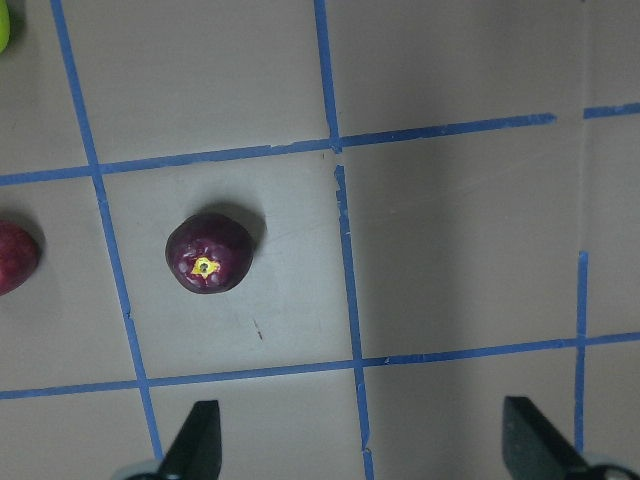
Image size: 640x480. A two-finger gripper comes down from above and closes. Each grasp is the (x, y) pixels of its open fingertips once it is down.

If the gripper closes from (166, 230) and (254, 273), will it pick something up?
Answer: Yes

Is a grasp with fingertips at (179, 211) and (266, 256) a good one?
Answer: No

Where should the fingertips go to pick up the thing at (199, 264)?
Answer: [[174, 219], [248, 284]]

